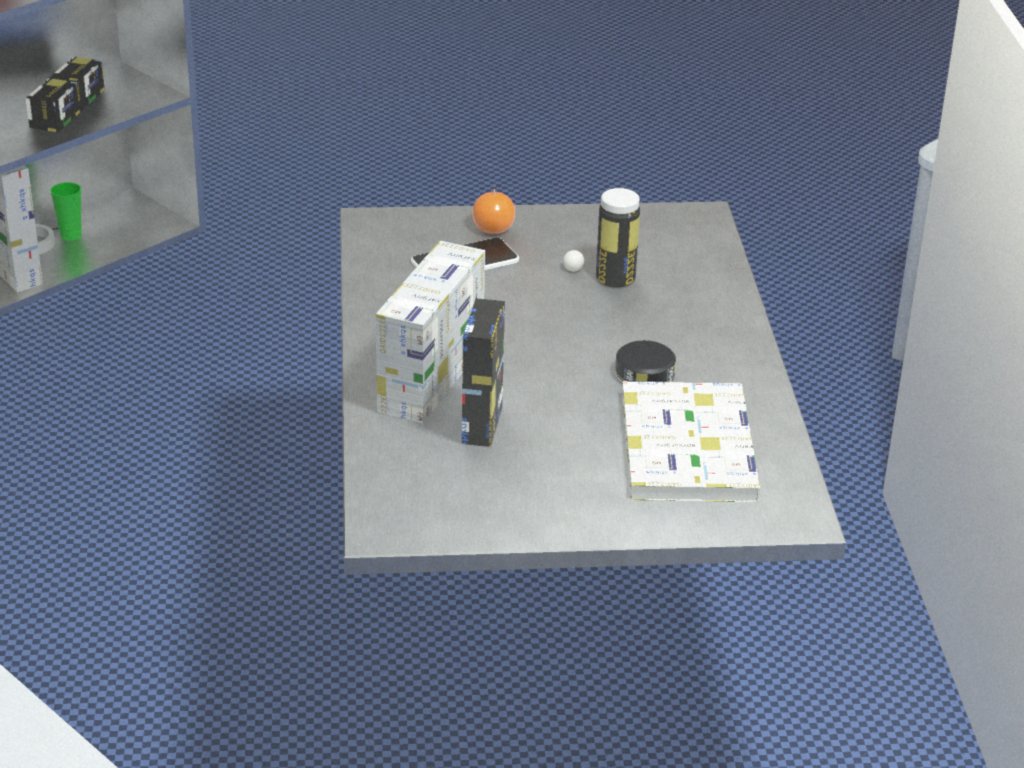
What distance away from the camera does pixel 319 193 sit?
4566 mm

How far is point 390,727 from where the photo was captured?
311.7 centimetres

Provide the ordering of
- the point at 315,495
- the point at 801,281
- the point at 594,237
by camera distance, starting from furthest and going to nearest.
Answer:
the point at 801,281
the point at 315,495
the point at 594,237

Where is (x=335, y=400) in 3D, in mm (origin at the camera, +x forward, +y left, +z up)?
(3868, 342, -32)

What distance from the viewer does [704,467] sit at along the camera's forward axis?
8.576ft

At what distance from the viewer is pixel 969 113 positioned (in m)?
3.084

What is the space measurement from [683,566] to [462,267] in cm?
92.7

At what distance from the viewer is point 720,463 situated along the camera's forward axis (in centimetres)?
262.2

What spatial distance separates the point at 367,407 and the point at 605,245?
483 millimetres

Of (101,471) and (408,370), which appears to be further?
(101,471)

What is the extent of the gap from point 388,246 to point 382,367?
0.470 metres

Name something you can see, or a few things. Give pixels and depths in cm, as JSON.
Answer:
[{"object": "ball", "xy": [573, 260], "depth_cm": 305.3}]

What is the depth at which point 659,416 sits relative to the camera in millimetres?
2710

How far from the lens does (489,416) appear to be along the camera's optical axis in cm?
265.4

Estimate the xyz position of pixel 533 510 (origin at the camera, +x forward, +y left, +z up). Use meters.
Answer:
(2.567, -0.028, -0.163)

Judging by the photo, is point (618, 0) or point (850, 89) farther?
point (618, 0)

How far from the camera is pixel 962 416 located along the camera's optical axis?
315.7 cm

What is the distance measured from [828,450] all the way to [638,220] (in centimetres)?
95.3
